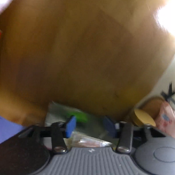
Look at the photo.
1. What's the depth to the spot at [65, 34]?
I'd estimate 0.174 metres.
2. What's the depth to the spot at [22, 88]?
I'd estimate 0.210 metres.
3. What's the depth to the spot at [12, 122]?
I'd estimate 0.196 metres.
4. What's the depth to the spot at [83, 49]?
I'd estimate 0.195 metres.
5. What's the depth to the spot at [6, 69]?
I'd estimate 0.179 metres.
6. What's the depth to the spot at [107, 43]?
I'd estimate 0.194 metres.
